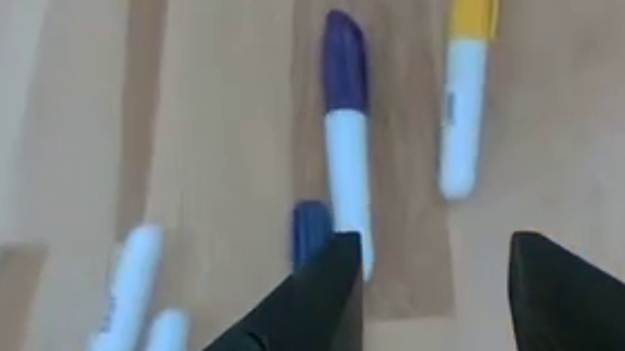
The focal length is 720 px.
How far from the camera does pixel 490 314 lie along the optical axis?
0.198 metres

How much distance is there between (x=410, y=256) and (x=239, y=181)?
57mm

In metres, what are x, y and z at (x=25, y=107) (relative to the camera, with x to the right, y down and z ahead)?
(-0.093, -0.022, 0.241)

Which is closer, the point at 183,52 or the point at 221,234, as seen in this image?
the point at 221,234

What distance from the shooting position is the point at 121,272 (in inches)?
8.10

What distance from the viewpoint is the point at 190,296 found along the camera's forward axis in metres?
0.210

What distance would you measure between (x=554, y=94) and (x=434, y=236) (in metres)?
0.061

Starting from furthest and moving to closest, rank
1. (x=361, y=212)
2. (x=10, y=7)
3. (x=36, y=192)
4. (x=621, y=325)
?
1. (x=10, y=7)
2. (x=36, y=192)
3. (x=361, y=212)
4. (x=621, y=325)

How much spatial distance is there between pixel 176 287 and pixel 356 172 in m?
0.061

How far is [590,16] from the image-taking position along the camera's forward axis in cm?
23.2

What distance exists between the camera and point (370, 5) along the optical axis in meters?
0.243

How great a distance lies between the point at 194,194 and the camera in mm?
222

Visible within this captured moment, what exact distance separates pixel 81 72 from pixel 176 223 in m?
0.066

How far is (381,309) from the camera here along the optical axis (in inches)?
7.94

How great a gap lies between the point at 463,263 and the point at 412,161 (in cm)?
3.5

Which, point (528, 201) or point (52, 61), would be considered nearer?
point (528, 201)

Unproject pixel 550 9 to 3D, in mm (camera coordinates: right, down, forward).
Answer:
(80, -56, 234)

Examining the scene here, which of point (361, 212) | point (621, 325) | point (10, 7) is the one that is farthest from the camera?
point (10, 7)

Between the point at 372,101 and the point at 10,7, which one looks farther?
the point at 10,7

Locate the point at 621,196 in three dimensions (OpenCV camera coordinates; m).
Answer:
(0.091, 0.006, 0.207)

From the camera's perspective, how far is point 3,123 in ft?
0.785

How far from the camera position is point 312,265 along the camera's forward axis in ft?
0.309

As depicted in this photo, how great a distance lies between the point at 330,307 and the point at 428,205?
0.136m
